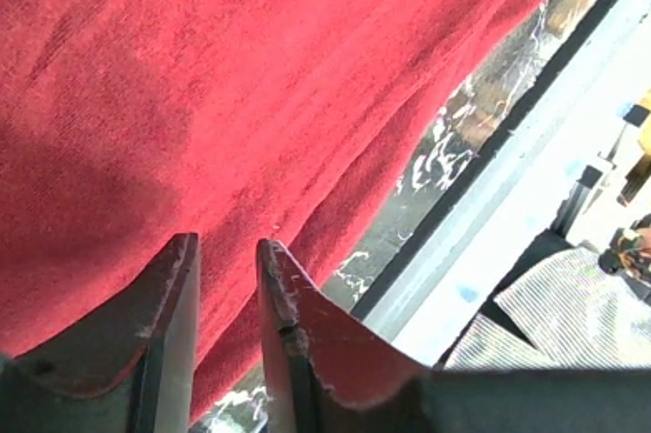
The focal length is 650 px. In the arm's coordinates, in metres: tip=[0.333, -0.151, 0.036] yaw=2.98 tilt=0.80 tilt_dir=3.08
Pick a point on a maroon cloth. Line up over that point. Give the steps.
Maroon cloth: at (205, 20)
Going straight down, the gripper lands at: (175, 215)
Offset right in the picture ~ 0.012 m
Offset up in the picture ~ 0.050 m
Picture right, in the arm's axes = (cos(yaw), sin(yaw)) = (cos(2.98), sin(2.98)) = (-0.987, 0.161)
Picture up, in the arm's axes = (-sin(yaw), cos(yaw)) = (-0.161, -0.987)
Move = offset right * picture right + offset up * picture up = 0.012 * (-0.987, 0.161) + 0.050 * (-0.161, -0.987) = (-0.020, -0.047) m
New position = tip + move = (0.333, -0.151) + (-0.020, -0.047) = (0.313, -0.198) m
Distance to move = sqrt((-0.020)**2 + (-0.047)**2) = 0.051 m
Lined up already (within 0.02 m)? 0.051 >= 0.02, so no
